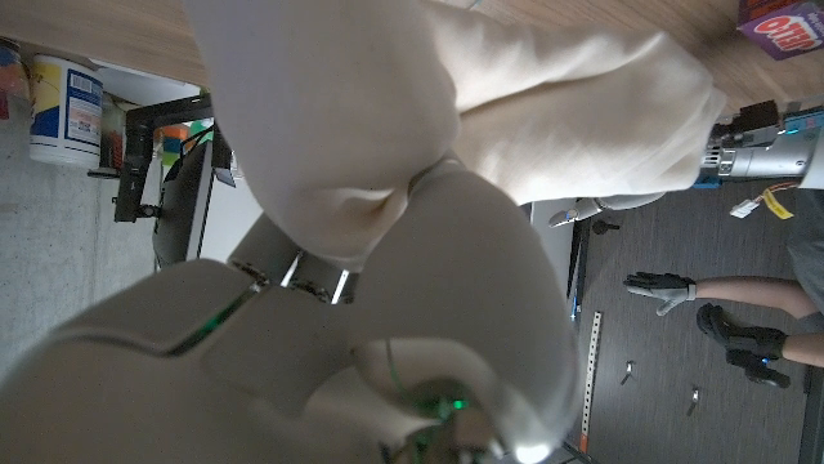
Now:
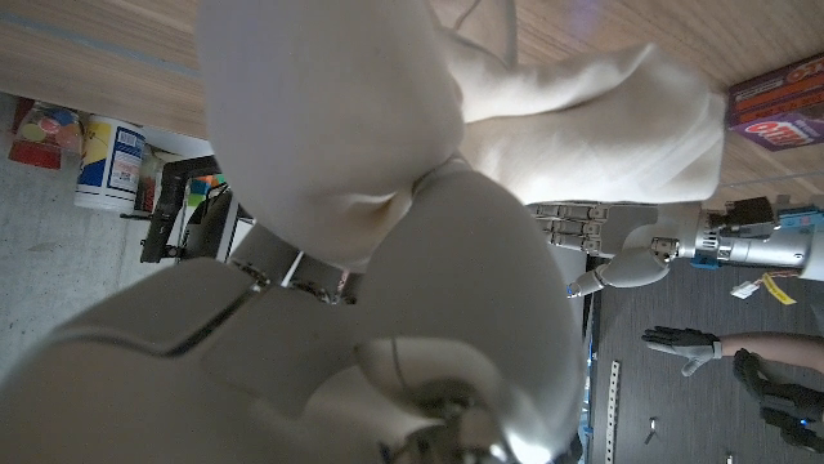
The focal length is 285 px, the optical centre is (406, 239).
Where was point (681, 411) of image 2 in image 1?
[655, 354]
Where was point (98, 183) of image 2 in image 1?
[54, 134]
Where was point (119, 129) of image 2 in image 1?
[70, 72]
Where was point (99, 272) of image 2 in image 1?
[74, 237]
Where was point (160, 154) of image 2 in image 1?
[122, 104]
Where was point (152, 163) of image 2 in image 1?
[115, 114]
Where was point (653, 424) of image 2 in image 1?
[629, 367]
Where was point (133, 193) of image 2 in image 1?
[96, 146]
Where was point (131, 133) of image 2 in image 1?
[85, 77]
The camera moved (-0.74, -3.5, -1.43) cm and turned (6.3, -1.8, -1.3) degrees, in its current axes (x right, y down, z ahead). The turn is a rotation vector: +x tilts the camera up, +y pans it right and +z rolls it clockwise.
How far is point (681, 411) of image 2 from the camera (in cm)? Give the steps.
In image 1: (655, 354)
Lens distortion: small, but non-square pixels can throw off triangulation
Estimated depth ≈ 147.7 cm
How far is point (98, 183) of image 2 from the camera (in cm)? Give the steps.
In image 1: (54, 134)
Lens distortion: small, but non-square pixels can throw off triangulation
Estimated depth ≈ 68.5 cm
